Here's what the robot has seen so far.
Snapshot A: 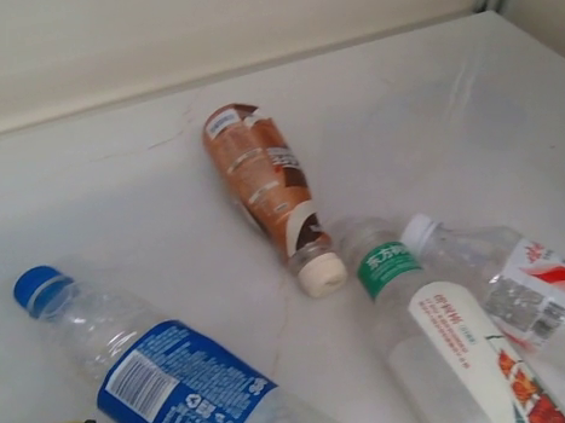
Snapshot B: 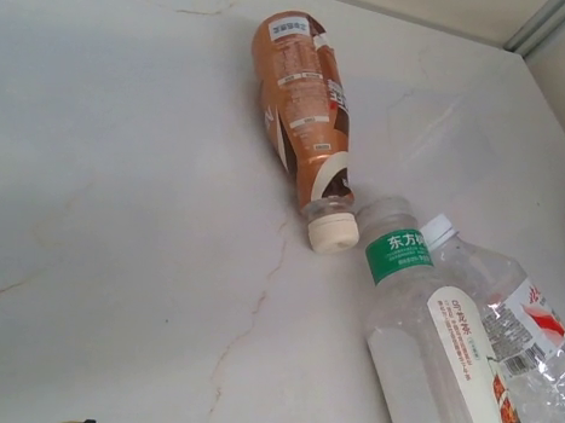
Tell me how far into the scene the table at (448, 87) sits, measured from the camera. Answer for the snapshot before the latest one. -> approx. 20.7 in
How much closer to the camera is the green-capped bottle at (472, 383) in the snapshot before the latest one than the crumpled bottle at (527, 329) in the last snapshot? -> 2.3 in
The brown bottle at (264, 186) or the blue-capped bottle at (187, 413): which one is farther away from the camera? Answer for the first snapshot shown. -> the brown bottle
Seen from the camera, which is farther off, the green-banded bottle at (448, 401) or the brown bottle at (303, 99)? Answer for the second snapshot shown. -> the brown bottle
